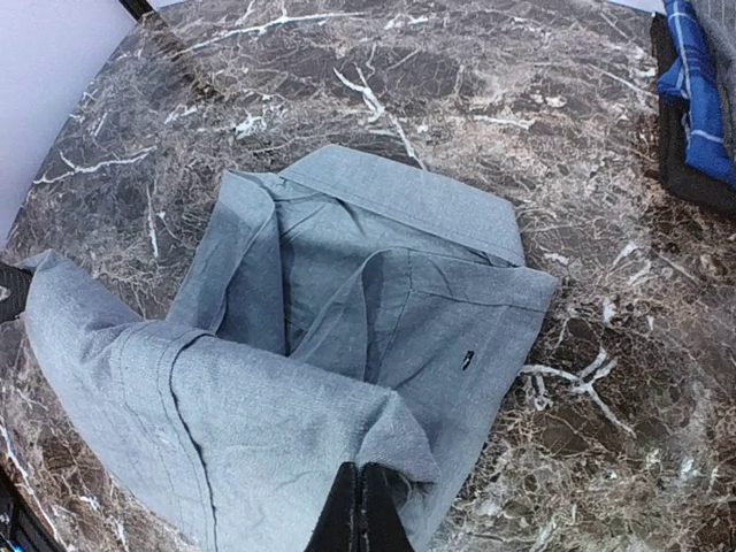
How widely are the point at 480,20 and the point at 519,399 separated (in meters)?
0.327

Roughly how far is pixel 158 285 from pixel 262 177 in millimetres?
128

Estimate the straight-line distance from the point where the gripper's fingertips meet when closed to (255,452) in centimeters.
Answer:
4.9

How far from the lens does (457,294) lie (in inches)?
8.61

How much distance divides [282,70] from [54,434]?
16.88 inches

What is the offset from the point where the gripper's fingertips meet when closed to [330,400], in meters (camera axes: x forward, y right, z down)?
(0.017, -0.008, -0.016)

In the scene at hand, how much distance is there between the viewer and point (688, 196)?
7.74 inches

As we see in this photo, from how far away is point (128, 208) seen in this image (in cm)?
34.5

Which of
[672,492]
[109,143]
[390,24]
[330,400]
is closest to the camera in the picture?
[330,400]

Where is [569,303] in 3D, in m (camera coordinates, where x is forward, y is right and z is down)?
(0.215, 0.129, 0.016)

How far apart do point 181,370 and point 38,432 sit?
1.159 feet

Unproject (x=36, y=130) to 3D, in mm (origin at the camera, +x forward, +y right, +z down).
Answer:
(439, -498, -227)

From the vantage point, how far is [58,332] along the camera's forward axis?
137 mm

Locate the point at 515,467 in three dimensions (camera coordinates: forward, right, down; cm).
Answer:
(19.5, 9.1, 10.9)

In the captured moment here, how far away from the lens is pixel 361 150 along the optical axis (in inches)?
11.32

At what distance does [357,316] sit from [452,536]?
0.144 metres

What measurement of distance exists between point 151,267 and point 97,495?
0.703ft

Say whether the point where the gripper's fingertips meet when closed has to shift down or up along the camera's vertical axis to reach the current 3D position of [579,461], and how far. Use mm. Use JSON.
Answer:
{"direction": "down", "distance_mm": 55}

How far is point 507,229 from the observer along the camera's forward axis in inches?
8.97

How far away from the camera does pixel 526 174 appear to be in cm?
24.7

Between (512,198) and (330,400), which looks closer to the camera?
(330,400)

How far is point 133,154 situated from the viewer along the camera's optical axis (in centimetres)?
37.0

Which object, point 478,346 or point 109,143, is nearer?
point 478,346

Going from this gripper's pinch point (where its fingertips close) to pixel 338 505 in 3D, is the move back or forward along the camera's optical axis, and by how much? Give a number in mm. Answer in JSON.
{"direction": "back", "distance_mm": 23}

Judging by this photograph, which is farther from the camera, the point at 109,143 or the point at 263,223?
the point at 109,143

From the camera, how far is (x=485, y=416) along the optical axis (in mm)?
200

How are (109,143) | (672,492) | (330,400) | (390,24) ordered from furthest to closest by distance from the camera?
1. (109,143)
2. (390,24)
3. (672,492)
4. (330,400)
